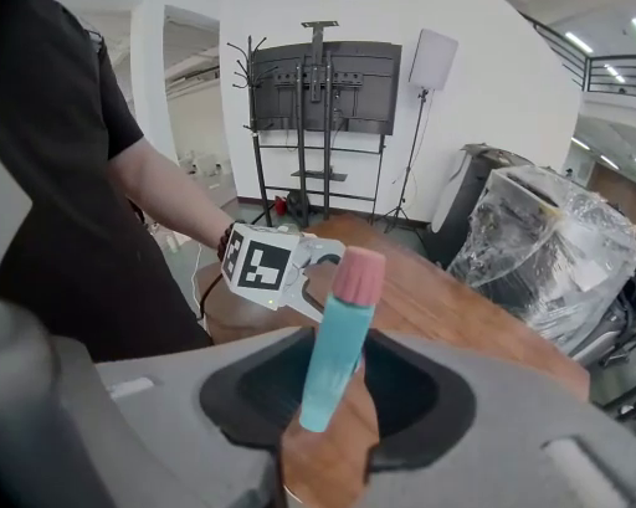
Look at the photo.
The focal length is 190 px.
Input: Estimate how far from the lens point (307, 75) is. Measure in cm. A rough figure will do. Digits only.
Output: 96
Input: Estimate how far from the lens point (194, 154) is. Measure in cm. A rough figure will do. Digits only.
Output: 335
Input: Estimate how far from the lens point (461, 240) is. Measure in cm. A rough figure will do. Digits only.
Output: 107
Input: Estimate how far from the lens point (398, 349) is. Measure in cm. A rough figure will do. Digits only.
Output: 7
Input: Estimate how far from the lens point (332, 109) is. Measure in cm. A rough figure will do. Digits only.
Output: 108
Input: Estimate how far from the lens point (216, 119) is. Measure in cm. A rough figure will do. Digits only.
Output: 278
